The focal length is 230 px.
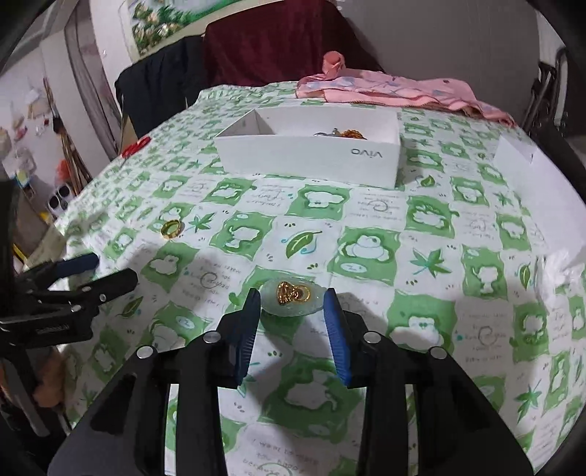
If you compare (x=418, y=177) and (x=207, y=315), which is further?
(x=418, y=177)

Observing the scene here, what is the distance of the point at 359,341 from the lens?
0.075 m

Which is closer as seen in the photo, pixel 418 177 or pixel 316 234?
pixel 316 234

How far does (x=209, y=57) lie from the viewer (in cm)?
54.6

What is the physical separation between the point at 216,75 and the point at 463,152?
77.0 centimetres

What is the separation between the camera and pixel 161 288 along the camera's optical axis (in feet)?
0.484

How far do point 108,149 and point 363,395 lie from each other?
3001mm

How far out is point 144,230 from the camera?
0.650 ft

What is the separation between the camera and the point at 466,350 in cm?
8.7

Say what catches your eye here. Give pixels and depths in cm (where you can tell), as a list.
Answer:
- white open box (311,154): 19.1 cm
- pink cloth (395,92): 35.4 cm
- white lid (542,190)

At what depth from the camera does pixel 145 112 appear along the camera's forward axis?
2.506 ft

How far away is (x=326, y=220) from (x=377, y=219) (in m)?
0.039

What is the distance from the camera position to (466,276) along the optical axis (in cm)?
11.6

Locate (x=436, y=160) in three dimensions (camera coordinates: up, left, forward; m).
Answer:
(0.091, -0.165, 0.206)

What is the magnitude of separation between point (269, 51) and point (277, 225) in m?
0.632

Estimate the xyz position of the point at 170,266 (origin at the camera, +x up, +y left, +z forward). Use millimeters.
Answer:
(-21, 96, 162)

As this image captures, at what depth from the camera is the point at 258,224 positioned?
178 millimetres

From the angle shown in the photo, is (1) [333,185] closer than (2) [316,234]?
No
